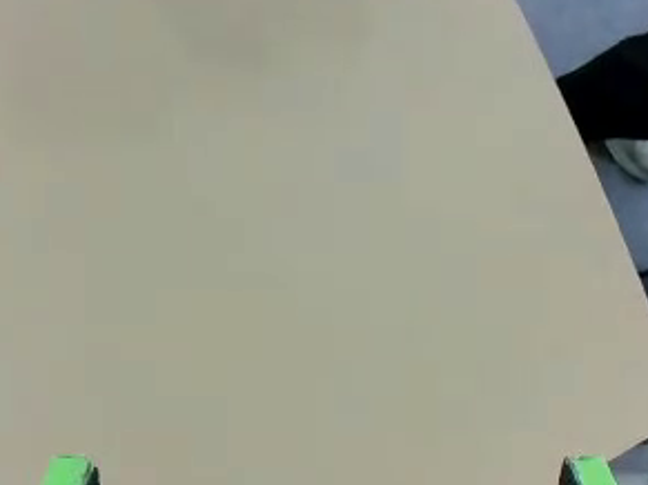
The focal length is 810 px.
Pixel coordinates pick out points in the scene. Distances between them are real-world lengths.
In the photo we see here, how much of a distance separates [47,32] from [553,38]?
1.472 m

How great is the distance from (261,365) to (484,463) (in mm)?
183

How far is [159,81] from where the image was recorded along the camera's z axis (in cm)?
57.9

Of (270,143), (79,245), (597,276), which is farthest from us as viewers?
(597,276)

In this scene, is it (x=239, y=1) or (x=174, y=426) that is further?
(x=239, y=1)

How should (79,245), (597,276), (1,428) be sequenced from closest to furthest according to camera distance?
(1,428) < (79,245) < (597,276)

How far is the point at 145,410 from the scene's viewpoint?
0.524 m

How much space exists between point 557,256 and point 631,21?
58.50 inches

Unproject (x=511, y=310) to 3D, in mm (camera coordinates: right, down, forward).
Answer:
(145, 52, 615)

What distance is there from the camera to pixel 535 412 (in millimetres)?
601

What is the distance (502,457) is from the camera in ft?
1.922

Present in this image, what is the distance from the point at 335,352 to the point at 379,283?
0.062 meters

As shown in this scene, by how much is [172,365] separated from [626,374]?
0.368m

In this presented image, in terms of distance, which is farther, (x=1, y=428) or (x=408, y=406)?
(x=408, y=406)

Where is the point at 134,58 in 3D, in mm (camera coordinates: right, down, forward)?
(-139, -136, 577)

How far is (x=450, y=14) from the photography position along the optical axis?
2.173ft

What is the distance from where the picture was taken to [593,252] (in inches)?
25.59

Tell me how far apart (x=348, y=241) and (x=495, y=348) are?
139 mm

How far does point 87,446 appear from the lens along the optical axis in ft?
1.667

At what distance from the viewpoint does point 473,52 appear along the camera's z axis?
0.659 metres

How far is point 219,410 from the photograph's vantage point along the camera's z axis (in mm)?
537

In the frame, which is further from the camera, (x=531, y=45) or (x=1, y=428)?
(x=531, y=45)

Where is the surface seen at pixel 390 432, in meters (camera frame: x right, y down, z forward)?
(0.048, 0.135, 0.566)
